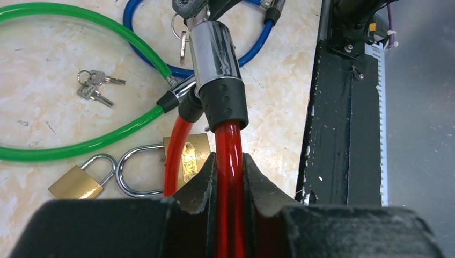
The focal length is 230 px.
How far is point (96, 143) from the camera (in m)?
0.234
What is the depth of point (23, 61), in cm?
25.8
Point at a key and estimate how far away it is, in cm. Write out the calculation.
Pixel: (98, 78)
Edge pixels: (90, 76), (125, 81)
Apparent size = √((125 - 90)² + (81 - 76)²) = 35 px
Physical size ≈ 3.9 cm
Depth = focal length · physical size / apparent size = 230 · 3.9 / 35 = 25.6 cm
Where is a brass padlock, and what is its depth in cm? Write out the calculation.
Pixel: (76, 186)
Edge pixels: (74, 166), (98, 194)
Apparent size = √((98 - 74)² + (194 - 166)²) = 37 px
Physical size ≈ 3.7 cm
Depth = focal length · physical size / apparent size = 230 · 3.7 / 37 = 23.0 cm
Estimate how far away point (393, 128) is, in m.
0.365
